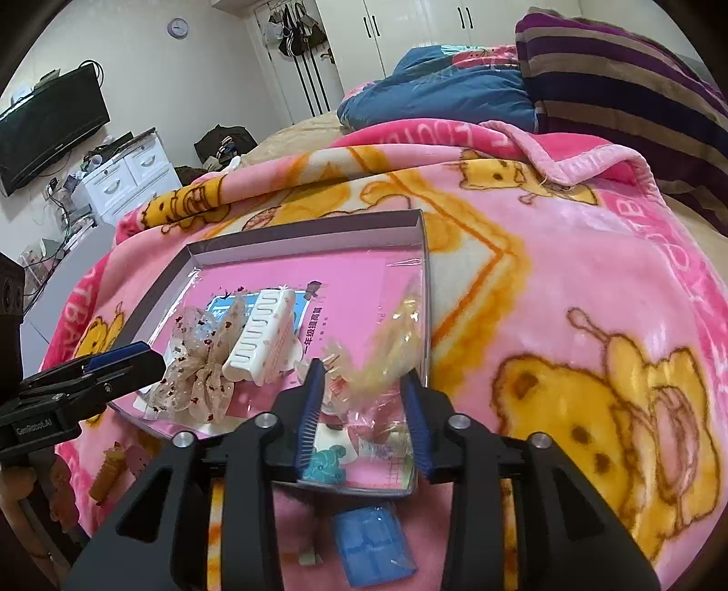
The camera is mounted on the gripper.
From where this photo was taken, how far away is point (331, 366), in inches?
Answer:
6.1 inches
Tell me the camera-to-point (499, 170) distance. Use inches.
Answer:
12.7 inches
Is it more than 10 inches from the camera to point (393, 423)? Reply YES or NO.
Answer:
NO
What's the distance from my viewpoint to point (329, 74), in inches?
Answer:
87.8 inches
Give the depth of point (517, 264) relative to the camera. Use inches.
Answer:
8.4 inches
